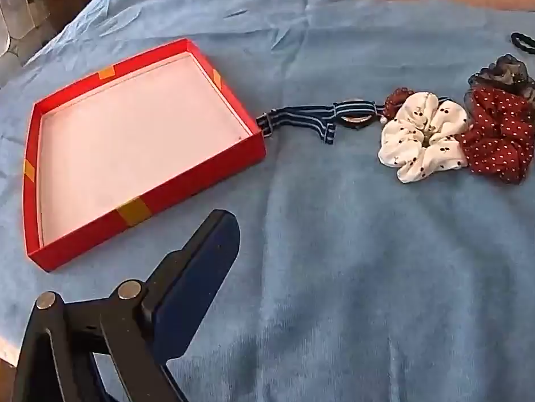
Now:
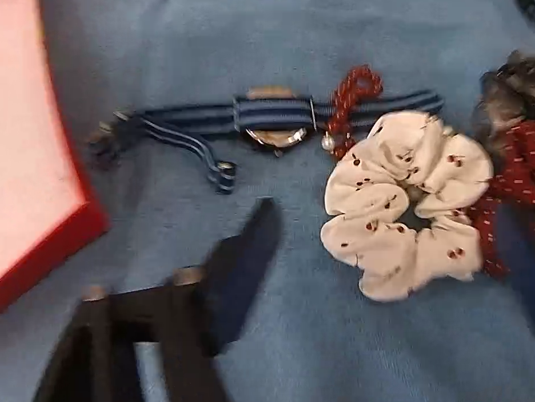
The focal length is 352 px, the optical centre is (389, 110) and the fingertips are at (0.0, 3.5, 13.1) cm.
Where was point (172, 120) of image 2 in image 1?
[299, 112]
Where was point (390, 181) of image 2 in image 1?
[414, 128]
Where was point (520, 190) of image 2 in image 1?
[489, 125]
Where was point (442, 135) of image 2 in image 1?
[438, 101]
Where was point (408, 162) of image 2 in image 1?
[421, 116]
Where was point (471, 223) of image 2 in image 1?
[456, 140]
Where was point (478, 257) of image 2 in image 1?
[460, 154]
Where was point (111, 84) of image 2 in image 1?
[263, 103]
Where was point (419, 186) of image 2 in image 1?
[430, 128]
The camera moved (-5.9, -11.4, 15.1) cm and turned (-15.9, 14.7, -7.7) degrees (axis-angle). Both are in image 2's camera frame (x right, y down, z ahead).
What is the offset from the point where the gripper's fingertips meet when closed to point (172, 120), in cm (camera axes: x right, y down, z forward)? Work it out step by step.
Same point in image 1: (299, 112)
Lens distortion: large, but it mostly cancels out here
Without the rotation = (299, 112) rotated by (15.9, -14.7, 7.7) degrees = (194, -15)
Parallax in y = -15 - 120 = -135 px
Pixels from centre = -15 - 110 = -125 px
Depth = (focal length * move down - pixels from centre * move ahead) / parallax = (352 * (-11.4) - (-125) * 15.1) / (-135) = (-4012.8 - (-1887.5)) / (-135) = -2125.3 / (-135) = 15.7 cm
Right of the camera: about -11.3 cm
Down from the camera: about 0.5 cm
Offset = (right, down, depth) - fingertips = (-11.3, 0.5, 15.7) - (0.0, 3.5, 13.1) = (-11.3, -3.0, 2.6) cm
Between the fingers? no
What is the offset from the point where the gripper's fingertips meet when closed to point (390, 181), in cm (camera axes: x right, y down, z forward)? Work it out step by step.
Same point in image 1: (414, 128)
Lens distortion: small
Without the rotation = (414, 128) rotated by (15.9, -14.7, 7.7) degrees = (326, 25)
Parallax in y = 25 - 181 = -156 px
Pixels from centre = 25 - 110 = -85 px
Depth = (focal length * move down - pixels from centre * move ahead) / parallax = (352 * (-11.4) - (-85) * 15.1) / (-156) = (-4012.8 - (-1283.5)) / (-156) = -2729.3 / (-156) = 17.5 cm
Right of the camera = (x - centre x) * depth / focal length = (390 - 389) * 17.5 / 352 = 0.0 cm
Down from the camera = (y - centre y) * depth / focal length = (181 - 110) * 17.5 / 352 = 3.5 cm
Offset = (right, down, depth) - fingertips = (0.0, 3.5, 17.5) - (0.0, 3.5, 13.1) = (0.0, 0.0, 4.4) cm
Between the fingers? no
